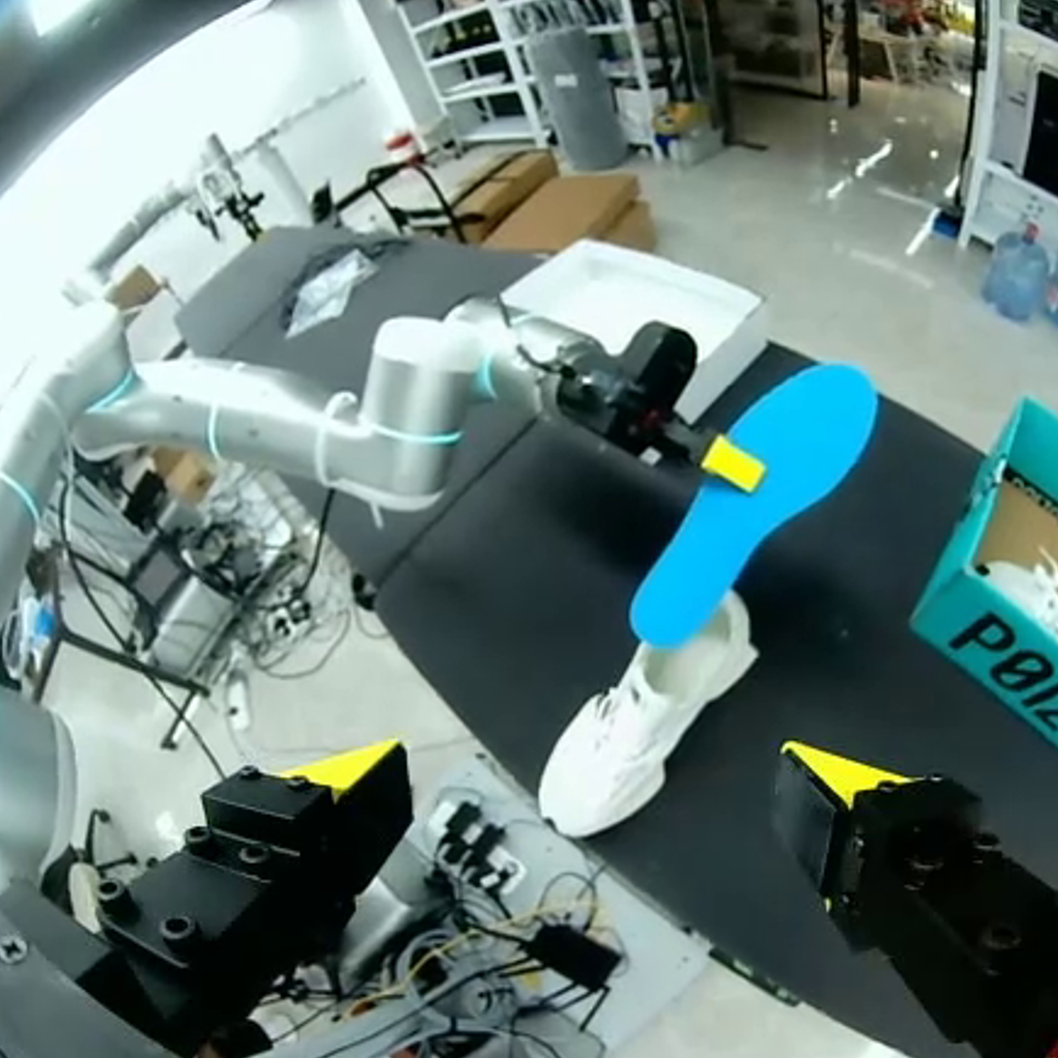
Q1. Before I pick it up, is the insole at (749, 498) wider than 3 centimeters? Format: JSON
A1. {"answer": true}

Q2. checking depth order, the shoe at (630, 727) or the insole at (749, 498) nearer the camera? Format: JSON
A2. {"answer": "insole"}

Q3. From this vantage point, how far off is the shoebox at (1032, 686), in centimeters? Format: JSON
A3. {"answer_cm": 38.5}

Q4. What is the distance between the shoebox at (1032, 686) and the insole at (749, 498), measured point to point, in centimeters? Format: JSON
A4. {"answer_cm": 38.5}

